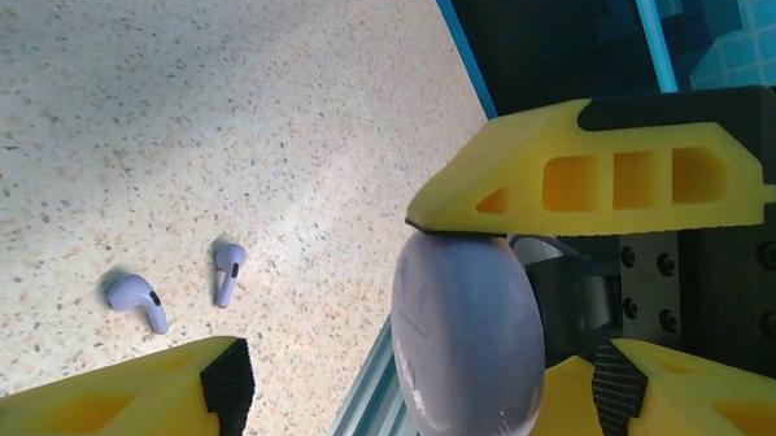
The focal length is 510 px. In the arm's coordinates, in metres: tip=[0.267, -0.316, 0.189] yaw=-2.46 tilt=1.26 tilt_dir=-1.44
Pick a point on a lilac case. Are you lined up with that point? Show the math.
Lilac case: at (467, 361)
Where the gripper would land, going straight down: (422, 363)
Error right in the picture ~ -0.001 m
Error up in the picture ~ -0.001 m
Picture right, in the arm's axes = (cos(yaw), sin(yaw)) = (cos(-2.46), sin(-2.46)) = (-0.777, -0.630)
Picture up, in the arm's axes = (-sin(yaw), cos(yaw)) = (0.630, -0.777)
Move = error right * picture right + error up * picture up = -0.001 * (-0.777, -0.630) + (-0.001) * (0.630, -0.777) = (0.000, 0.001) m
Goal = tip + move = (0.267, -0.316) + (0.000, 0.001) = (0.267, -0.315) m
Length of the move = sqrt(0.000**2 + 0.001**2) = 0.001 m
Lined up (within 0.02 m)? 0.001 < 0.02, so yes
